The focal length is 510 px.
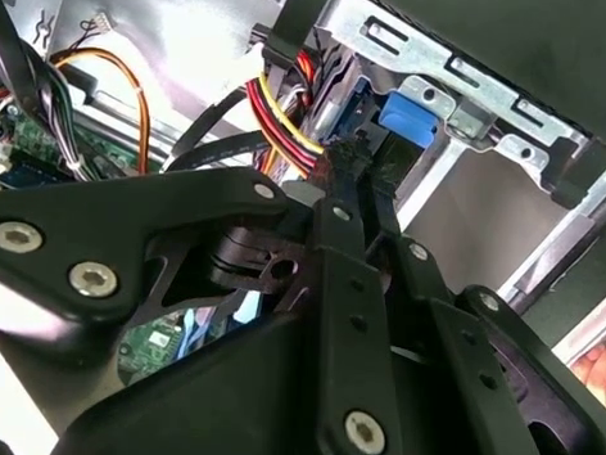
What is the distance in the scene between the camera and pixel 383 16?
125 mm

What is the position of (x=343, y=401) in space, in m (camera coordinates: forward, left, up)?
(0.066, -0.005, -0.023)

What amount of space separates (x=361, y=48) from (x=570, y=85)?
5.5 cm

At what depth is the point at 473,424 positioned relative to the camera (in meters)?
0.074

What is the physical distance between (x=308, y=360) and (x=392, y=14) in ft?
0.296

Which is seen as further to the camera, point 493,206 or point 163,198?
point 493,206

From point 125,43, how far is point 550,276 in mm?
256

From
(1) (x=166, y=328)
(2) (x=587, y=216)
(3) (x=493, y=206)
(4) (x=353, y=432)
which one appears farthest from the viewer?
(1) (x=166, y=328)

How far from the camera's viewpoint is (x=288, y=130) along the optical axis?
16.1cm

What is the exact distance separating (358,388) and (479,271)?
16.5 centimetres

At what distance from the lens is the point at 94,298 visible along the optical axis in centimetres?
6.7

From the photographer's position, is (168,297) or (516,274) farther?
(516,274)

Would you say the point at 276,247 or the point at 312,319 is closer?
the point at 312,319

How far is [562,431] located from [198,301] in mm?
76

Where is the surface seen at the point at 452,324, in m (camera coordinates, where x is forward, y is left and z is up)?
(0.095, -0.028, -0.018)

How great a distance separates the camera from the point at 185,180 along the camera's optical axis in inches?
3.99

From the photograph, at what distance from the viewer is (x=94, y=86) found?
0.305 metres

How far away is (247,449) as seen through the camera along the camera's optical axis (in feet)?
0.207

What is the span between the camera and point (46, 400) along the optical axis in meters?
0.064

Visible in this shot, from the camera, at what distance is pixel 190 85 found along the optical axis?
0.998 ft

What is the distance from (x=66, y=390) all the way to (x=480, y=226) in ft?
0.672

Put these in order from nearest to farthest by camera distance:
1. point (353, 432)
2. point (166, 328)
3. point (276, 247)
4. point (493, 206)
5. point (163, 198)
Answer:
point (353, 432), point (163, 198), point (276, 247), point (493, 206), point (166, 328)

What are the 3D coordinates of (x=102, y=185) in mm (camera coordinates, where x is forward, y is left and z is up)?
(87, 34, 7)
